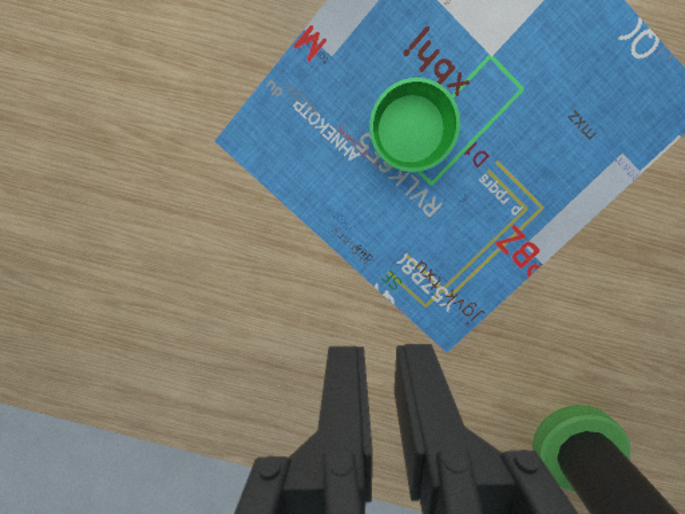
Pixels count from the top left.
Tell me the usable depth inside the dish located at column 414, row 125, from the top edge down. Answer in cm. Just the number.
2.5
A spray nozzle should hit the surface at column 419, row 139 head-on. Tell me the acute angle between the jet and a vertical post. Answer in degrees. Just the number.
0
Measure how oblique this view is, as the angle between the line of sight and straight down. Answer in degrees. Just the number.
12
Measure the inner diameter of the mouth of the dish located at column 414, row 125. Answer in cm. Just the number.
7.0
